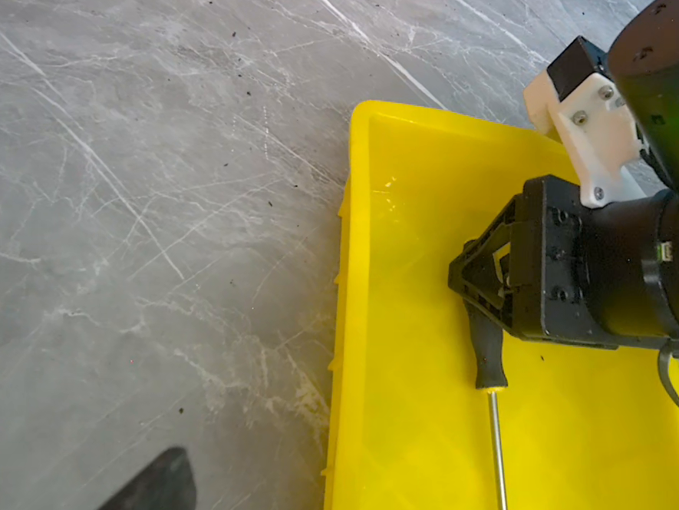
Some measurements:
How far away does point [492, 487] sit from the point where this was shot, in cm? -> 28.1 centimetres
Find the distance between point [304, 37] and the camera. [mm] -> 395 millimetres
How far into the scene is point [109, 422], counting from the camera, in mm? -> 274 millimetres
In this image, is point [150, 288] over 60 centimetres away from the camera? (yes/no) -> no
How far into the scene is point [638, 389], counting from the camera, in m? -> 0.263 metres
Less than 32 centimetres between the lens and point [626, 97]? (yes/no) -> yes
